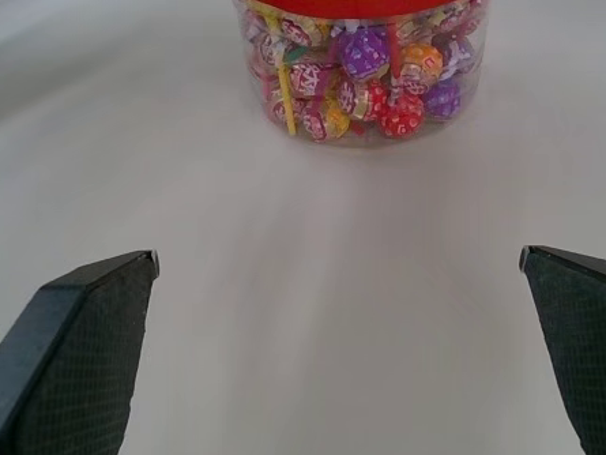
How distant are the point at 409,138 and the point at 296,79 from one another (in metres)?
0.06

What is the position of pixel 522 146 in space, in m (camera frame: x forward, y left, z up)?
(0.249, -0.103, 0.038)

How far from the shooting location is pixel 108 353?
0.256 ft

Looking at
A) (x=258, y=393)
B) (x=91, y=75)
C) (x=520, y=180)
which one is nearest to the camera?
(x=258, y=393)

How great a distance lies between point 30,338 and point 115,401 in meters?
0.02

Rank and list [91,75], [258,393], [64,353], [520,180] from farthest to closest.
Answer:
1. [91,75]
2. [520,180]
3. [258,393]
4. [64,353]

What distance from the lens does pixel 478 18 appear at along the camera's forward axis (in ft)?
0.77

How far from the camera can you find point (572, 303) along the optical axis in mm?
83

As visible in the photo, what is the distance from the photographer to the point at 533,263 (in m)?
0.10

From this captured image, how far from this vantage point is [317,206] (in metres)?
0.23

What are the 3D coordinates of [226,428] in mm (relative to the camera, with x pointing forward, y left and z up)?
(159, 23, -60)

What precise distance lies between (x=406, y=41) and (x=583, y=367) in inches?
6.89

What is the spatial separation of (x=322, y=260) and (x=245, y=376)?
0.186ft

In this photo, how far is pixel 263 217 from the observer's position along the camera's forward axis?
23.3cm

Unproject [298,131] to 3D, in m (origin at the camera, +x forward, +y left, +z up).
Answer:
(0.268, 0.002, 0.048)

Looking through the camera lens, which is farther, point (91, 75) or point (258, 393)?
point (91, 75)

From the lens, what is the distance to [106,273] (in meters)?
0.08

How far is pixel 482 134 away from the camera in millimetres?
259

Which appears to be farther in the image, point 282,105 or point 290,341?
point 282,105

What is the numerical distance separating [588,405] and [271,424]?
10.2cm

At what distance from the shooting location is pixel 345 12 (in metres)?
0.21

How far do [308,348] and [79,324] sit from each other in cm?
11.8

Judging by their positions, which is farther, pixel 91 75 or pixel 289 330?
pixel 91 75
